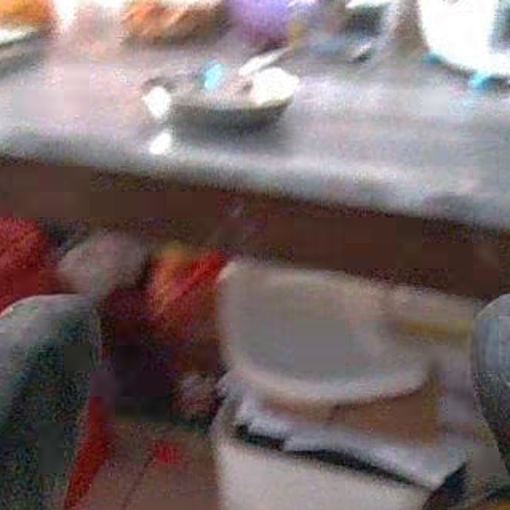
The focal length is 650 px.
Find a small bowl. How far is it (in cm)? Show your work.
Location: (202, 109)
Edge pixels: (148, 107), (293, 95)
Size in the image = √((293 − 148)² + (107 − 95)²) = 145 px
Physical size ≈ 12.2 cm
Distance = focal length × physical size ÷ size in the image = 650 × 12.2 ÷ 145 = 54.7 cm
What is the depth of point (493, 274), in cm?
47.5
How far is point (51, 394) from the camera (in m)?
0.079
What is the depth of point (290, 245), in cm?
51.3
